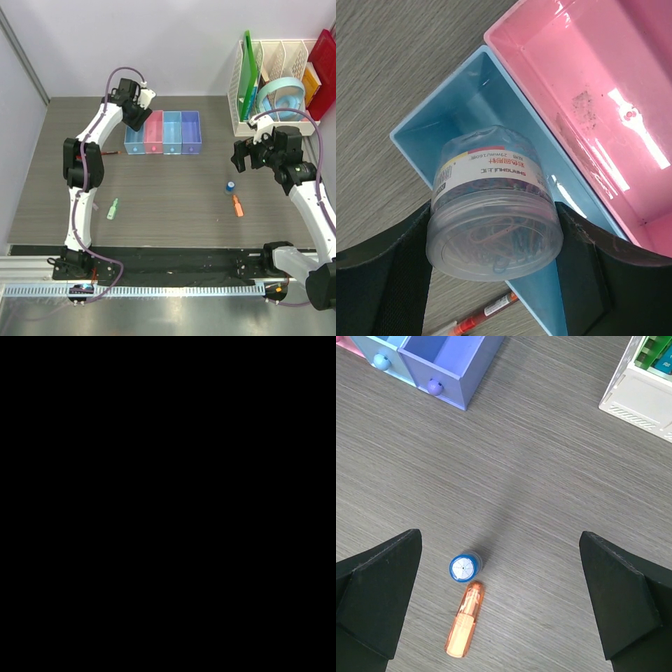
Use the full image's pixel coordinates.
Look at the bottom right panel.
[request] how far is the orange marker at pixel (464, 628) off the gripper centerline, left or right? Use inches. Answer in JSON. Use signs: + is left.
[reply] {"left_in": 1.7}
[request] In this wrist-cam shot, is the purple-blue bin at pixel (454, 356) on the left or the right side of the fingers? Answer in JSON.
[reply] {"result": "left"}
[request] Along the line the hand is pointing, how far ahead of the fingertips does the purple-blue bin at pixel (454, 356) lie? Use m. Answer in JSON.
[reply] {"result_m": 0.307}
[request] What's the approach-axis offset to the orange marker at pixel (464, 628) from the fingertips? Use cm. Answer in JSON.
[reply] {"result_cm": 0.9}
